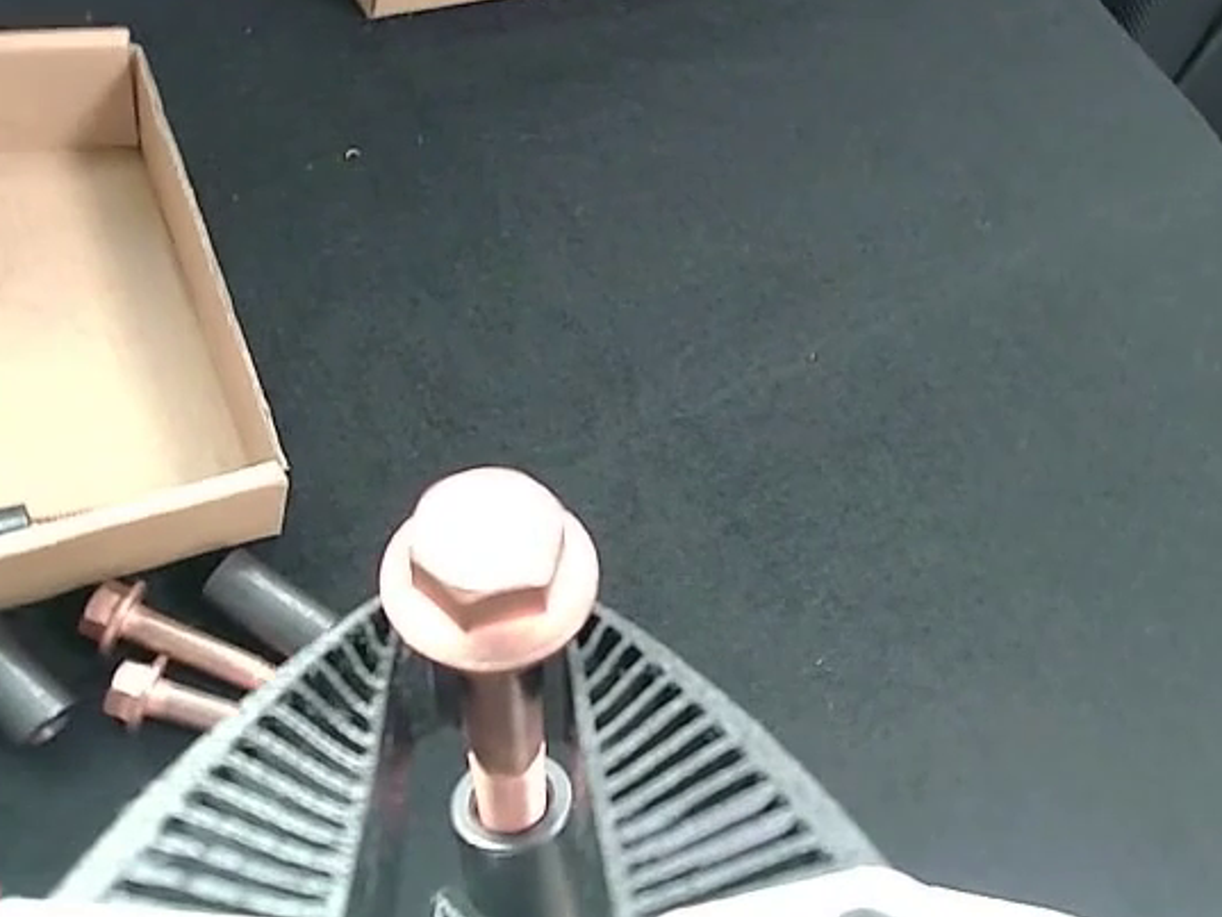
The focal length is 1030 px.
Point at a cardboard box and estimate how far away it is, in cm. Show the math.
Pixel: (64, 372)
Opposite edges: (80, 30), (80, 583)
Size in pixels = 583 − 30 = 553 px
Actual size ≈ 14.7 cm
Depth = focal length × actual size ÷ size in pixels = 1030 × 14.7 ÷ 553 = 27.4 cm
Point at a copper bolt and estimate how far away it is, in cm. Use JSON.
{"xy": [114, 615], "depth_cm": 24.8}
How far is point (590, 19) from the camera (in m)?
0.367
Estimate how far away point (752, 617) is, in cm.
31.5
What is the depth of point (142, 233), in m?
0.286
